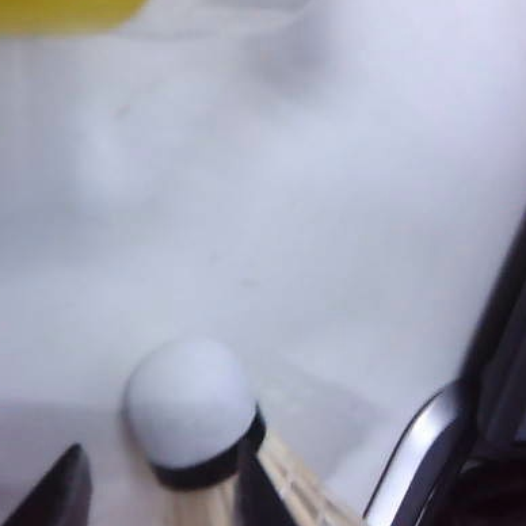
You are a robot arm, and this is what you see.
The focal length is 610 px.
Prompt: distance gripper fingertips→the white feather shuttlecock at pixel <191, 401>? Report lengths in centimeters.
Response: approximately 4.3 centimeters

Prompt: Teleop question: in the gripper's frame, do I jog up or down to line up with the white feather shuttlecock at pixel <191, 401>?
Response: down

